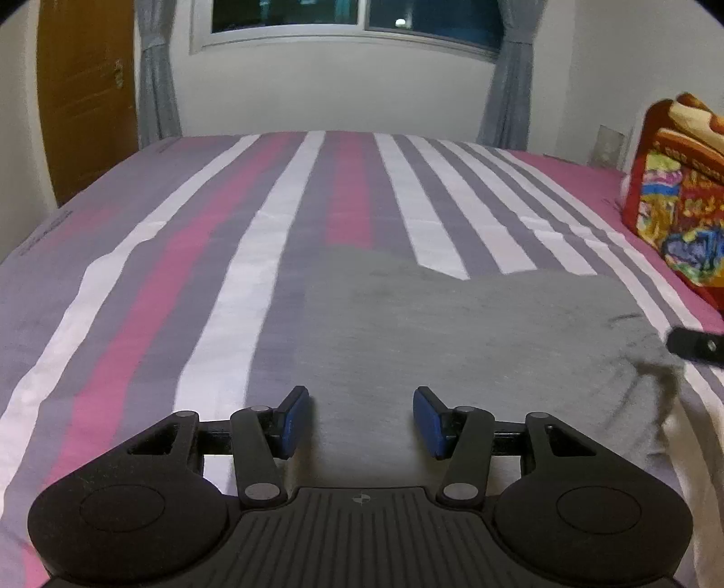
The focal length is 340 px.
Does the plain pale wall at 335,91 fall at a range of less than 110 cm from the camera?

no

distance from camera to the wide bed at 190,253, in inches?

approx. 14.2 in

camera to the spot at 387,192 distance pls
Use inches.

approx. 21.3 in

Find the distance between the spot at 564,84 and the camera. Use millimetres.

approx. 1413 mm

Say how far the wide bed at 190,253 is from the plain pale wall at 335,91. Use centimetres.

approx. 153.7 cm

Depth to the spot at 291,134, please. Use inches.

approx. 36.9 in

